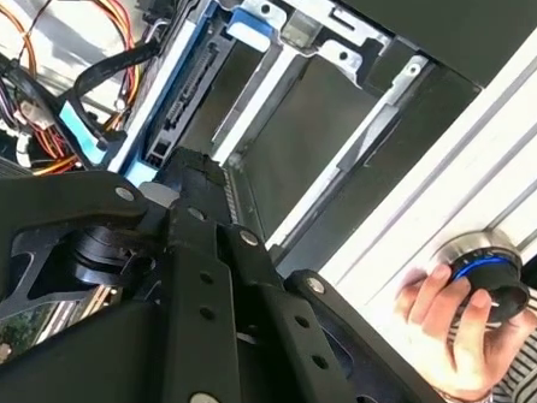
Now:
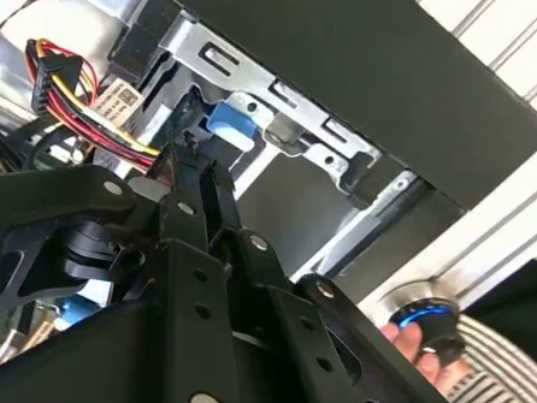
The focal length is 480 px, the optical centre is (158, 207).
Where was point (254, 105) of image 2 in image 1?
[267, 7]
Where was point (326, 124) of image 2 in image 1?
[334, 13]
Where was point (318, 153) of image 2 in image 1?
[332, 49]
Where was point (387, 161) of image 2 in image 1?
[396, 46]
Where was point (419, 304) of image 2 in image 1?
[475, 255]
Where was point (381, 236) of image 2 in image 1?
[399, 122]
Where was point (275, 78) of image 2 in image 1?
out of view
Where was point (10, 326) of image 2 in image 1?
hidden
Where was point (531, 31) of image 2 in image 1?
out of view
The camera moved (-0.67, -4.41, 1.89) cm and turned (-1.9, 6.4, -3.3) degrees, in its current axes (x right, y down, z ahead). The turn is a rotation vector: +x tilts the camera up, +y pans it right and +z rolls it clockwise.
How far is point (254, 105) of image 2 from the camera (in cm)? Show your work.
Match in image 1: (267, 7)
Lens distortion: small
Corrected for the turn = (267, 7) rotated by (1.9, -6.4, 3.3) degrees = (225, -3)
Parallax in y = -3 - 105 = -108 px
Pixels from centre = -3 - 207 = -210 px
Depth = (focal length * move down - pixels from centre * move ahead) / parallax = (480 * (-4.41) - (-210) * 1.89) / (-108) = (-2116.8 - (-396.9)) / (-108) = -1719.9 / (-108) = 15.9 cm
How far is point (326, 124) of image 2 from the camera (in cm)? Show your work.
Match in image 1: (334, 13)
Lens distortion: small
Corrected for the turn = (334, 13) rotated by (1.9, -6.4, 3.3) degrees = (288, 10)
Parallax in y = 10 - 124 = -114 px
Pixels from centre = 10 - 207 = -197 px
Depth = (focal length * move down - pixels from centre * move ahead) / parallax = (480 * (-4.41) - (-197) * 1.89) / (-114) = (-2116.8 - (-372.33)) / (-114) = -1744.47 / (-114) = 15.3 cm
